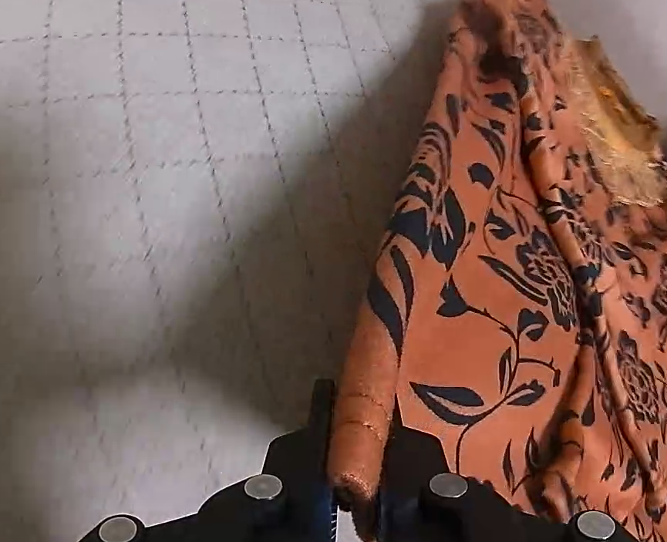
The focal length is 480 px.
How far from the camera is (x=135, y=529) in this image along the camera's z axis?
65mm

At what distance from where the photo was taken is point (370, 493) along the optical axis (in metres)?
0.08

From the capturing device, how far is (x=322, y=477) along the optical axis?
8.0 cm

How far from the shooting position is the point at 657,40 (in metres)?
0.50

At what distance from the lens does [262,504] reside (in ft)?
0.23

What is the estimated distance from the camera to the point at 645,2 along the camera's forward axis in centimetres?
47.8

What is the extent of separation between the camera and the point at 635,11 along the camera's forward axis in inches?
19.13

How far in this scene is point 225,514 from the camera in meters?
0.07

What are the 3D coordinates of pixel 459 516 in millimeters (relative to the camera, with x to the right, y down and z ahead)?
(20, 39, 67)

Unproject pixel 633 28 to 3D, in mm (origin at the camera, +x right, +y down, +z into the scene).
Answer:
(409, -333, 497)
